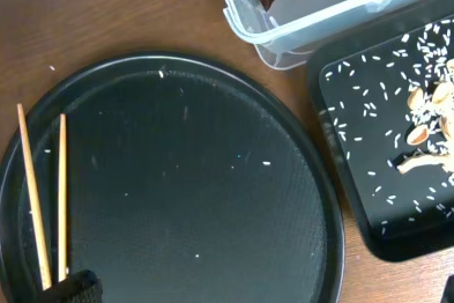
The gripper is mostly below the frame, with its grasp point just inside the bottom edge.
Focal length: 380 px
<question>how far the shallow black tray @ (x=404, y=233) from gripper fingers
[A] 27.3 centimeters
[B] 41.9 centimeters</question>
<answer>A</answer>
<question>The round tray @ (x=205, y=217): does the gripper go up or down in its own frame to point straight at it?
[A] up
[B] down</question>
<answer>B</answer>
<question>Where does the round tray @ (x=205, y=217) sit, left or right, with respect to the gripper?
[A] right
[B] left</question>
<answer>B</answer>
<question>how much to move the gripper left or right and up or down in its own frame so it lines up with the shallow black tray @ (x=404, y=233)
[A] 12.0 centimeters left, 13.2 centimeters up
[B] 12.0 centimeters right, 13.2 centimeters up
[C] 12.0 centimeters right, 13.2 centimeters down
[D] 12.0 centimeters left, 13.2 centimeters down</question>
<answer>C</answer>
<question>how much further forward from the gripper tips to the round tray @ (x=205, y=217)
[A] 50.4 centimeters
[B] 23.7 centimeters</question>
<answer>B</answer>
